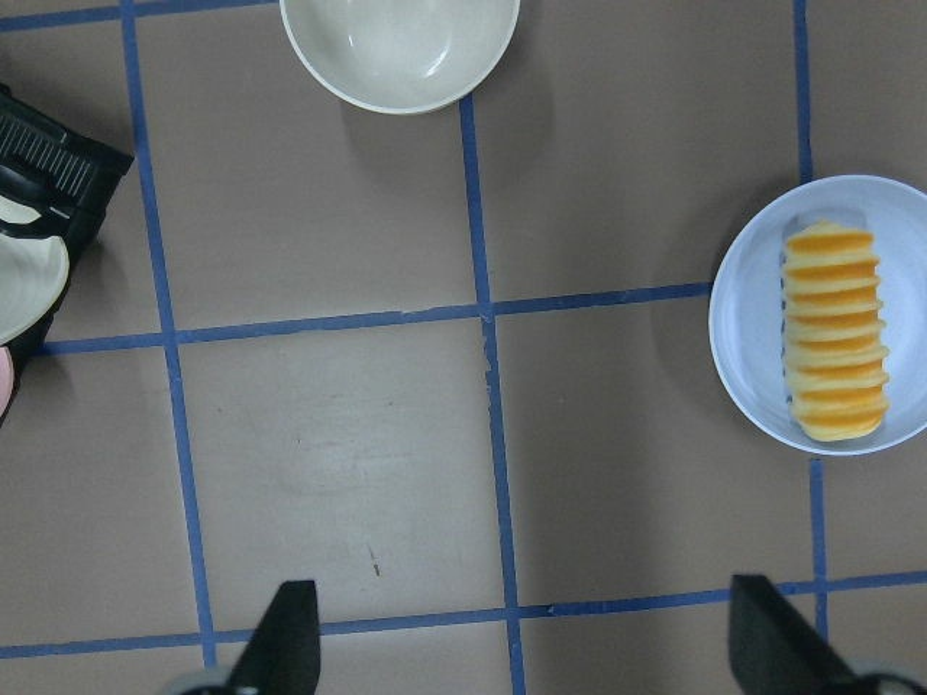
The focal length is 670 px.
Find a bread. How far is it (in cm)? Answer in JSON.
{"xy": [835, 351], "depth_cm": 46.1}
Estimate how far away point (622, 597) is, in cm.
52.5
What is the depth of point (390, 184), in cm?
49.5
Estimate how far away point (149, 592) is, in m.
0.527
